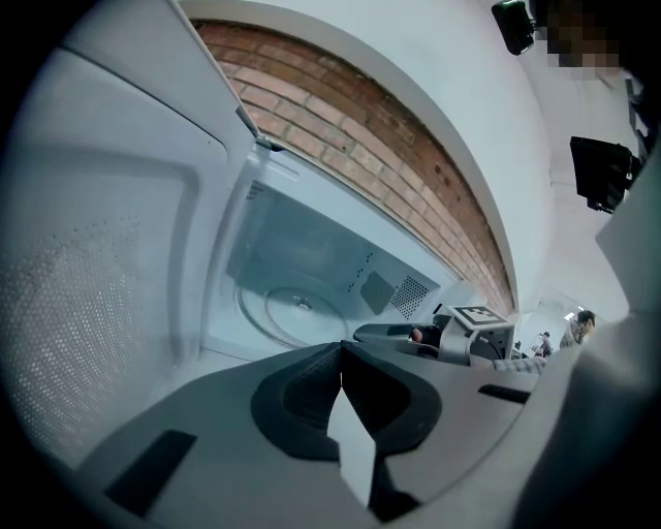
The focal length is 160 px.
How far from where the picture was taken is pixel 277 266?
38.4cm

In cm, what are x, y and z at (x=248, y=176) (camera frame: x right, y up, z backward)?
(-6.6, 6.8, -10.5)

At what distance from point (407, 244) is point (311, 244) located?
0.27m

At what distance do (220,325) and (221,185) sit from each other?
0.17 meters

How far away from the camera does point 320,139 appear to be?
1.202 ft

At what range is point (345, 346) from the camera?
3.71 inches

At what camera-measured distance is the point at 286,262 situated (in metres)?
0.39

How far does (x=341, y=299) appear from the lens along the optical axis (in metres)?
0.41

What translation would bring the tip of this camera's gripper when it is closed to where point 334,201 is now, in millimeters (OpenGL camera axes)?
(-7, 107, -23)

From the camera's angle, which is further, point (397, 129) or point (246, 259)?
point (397, 129)

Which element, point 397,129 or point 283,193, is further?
point 397,129

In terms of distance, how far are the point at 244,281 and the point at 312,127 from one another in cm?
42.8

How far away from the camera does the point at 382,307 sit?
1.043 ft

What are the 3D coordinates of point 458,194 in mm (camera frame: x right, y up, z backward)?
(551, 299, -548)

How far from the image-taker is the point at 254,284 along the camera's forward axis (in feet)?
0.92

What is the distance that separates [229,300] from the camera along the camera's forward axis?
20.3 centimetres

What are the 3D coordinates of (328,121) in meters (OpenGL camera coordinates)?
(-0.011, 0.397, -0.350)

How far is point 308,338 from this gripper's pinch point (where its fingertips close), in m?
0.15

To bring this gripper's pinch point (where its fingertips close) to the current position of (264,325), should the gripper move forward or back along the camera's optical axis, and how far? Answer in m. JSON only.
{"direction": "forward", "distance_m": 0.096}

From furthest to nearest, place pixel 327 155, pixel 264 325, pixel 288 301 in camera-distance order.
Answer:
1. pixel 327 155
2. pixel 288 301
3. pixel 264 325

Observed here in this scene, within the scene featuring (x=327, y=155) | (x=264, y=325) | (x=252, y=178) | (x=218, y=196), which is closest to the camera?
(x=218, y=196)

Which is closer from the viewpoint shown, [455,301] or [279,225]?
[455,301]

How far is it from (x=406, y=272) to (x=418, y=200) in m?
0.37

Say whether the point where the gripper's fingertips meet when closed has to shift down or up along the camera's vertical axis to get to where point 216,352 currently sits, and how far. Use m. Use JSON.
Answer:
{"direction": "down", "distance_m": 0.068}

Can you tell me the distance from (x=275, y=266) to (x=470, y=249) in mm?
960

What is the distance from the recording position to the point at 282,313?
0.26 metres

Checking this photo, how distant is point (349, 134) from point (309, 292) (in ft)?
1.50
